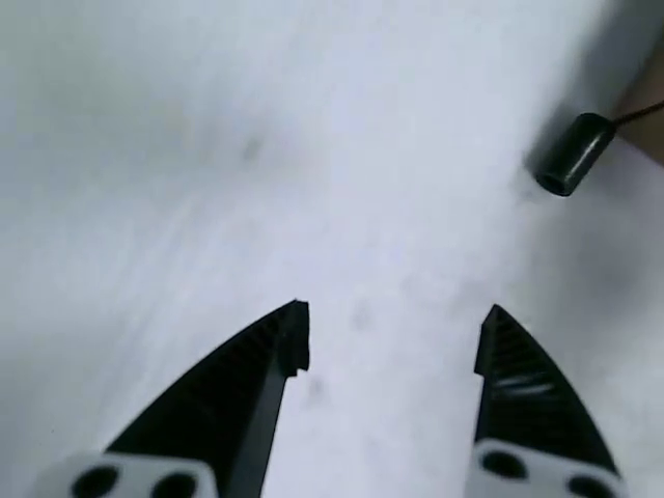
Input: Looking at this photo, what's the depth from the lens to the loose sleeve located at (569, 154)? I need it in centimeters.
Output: It's 20.4 cm away.
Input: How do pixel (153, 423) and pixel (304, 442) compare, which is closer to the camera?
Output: Pixel (153, 423) is the nearer one.
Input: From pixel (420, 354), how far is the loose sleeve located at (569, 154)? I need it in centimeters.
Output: It's about 10.8 cm.
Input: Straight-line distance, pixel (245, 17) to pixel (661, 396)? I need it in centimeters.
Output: That's roughly 25.9 cm.
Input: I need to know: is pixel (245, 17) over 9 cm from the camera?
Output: Yes.
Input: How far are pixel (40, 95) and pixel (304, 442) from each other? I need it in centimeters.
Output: Estimated: 18.4 cm.
